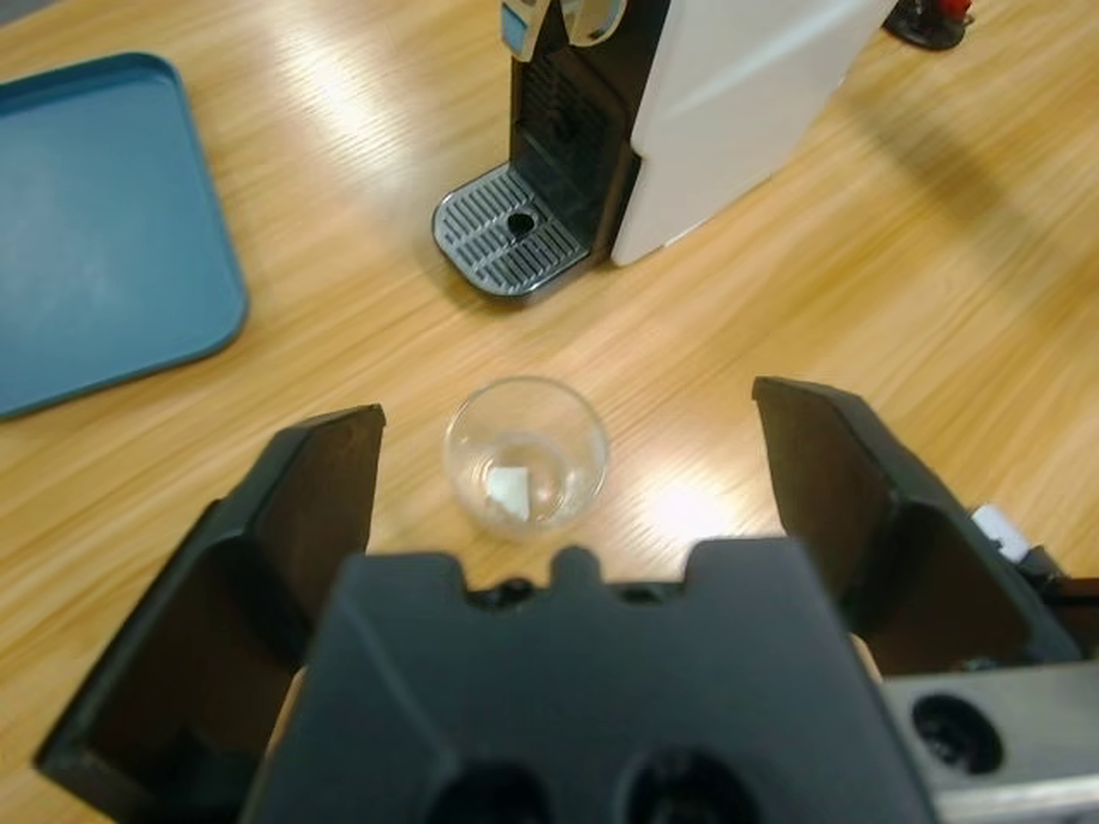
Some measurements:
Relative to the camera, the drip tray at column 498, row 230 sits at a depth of 31.7 centimetres.
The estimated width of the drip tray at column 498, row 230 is 8.3 centimetres.
